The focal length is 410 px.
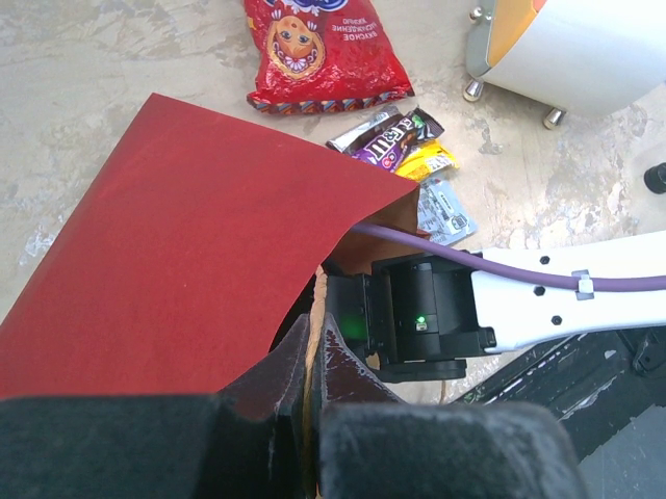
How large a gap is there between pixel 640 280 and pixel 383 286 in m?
0.15

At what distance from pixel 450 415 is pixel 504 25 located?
520 mm

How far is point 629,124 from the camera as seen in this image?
1.982 ft

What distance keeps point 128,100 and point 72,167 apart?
10.3 cm

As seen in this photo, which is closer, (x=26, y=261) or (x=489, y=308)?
(x=489, y=308)

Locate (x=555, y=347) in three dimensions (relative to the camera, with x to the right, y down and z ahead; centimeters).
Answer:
(26.5, 11.6, 49.0)

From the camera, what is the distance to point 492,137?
0.55 m

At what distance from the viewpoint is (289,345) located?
0.356ft

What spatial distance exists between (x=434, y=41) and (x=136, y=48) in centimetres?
39.9

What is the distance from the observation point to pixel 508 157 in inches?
21.62

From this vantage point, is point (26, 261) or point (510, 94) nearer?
point (26, 261)

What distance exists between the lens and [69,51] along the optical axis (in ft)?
1.56

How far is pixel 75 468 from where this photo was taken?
2.9 cm

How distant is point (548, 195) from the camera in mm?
546

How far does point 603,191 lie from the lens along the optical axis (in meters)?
0.56

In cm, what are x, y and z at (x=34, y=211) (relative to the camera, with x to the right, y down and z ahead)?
(-32.3, -4.4, 42.6)

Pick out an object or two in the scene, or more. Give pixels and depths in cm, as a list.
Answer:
- silver foil pack (446, 208): 50.9 cm

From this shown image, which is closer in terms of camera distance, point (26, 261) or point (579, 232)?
point (26, 261)
